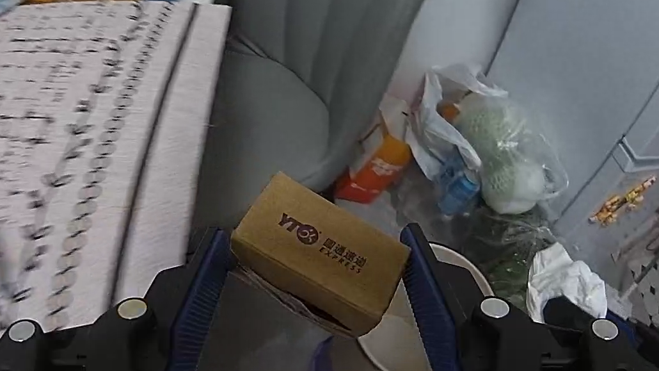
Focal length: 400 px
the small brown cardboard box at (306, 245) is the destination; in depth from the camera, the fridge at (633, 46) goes closer
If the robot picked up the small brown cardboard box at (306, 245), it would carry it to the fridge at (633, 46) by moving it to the right in the frame.
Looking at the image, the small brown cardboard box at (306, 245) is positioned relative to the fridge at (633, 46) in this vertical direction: down.
